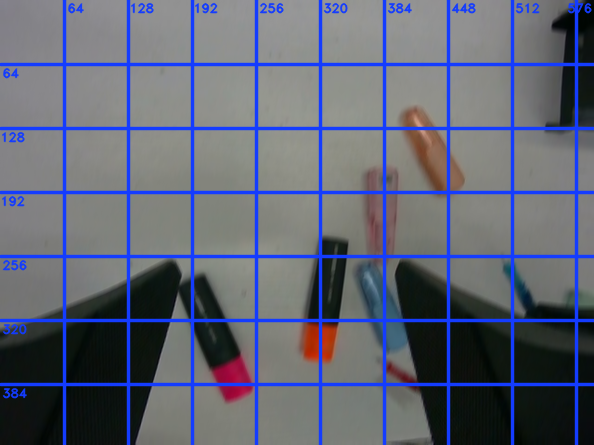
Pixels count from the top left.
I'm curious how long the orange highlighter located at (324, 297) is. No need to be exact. I make the orange highlighter located at (324, 297) about 11 cm.
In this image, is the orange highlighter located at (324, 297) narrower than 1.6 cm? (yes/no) No
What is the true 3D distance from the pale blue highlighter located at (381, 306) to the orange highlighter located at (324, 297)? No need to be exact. Looks like 5 cm.
